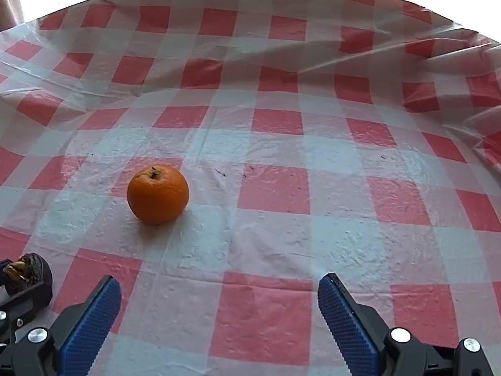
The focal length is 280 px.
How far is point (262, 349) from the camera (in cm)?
13.8
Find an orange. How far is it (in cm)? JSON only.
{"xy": [158, 195], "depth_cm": 18.4}
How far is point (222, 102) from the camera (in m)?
0.34
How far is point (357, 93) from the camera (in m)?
0.35
